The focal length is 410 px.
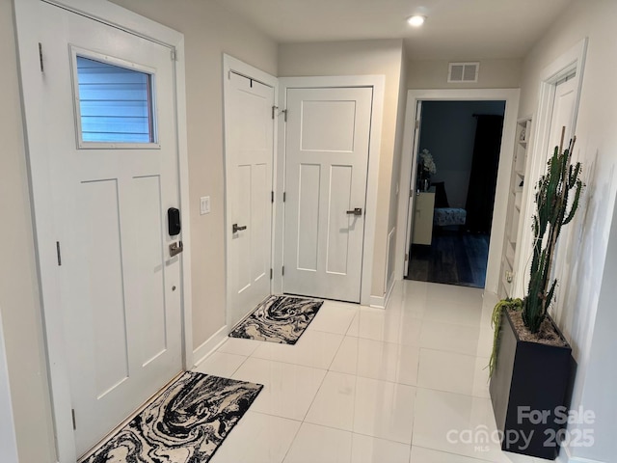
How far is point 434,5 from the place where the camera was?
8.75 ft

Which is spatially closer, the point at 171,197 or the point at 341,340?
the point at 171,197

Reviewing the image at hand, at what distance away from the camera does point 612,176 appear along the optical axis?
1.76 metres

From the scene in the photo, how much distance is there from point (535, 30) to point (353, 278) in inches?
99.2

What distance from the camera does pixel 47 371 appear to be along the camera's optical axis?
1743mm

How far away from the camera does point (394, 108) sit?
3617 millimetres

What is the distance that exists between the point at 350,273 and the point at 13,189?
2.96 meters

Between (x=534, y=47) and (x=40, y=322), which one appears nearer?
(x=40, y=322)

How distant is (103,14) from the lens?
185 cm

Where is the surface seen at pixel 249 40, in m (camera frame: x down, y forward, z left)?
(-1.48, 3.21, 0.46)

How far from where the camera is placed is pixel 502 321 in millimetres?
2393

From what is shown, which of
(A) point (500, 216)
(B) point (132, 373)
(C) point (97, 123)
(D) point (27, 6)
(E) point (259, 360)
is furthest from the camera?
(A) point (500, 216)

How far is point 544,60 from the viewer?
314 cm

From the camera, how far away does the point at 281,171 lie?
13.1 feet

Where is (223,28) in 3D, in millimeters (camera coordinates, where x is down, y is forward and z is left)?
(-1386, 2828, 583)

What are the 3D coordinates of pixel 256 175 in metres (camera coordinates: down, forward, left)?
(-0.49, 3.61, 0.45)

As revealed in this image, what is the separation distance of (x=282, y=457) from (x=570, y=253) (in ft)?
5.93

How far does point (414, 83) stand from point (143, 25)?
3.04 m

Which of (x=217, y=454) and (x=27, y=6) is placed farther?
(x=217, y=454)

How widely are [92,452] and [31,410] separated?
0.47m

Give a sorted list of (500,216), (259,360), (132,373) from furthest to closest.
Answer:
(500,216), (259,360), (132,373)

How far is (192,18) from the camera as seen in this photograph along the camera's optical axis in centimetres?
248

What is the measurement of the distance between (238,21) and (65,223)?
2.03 m
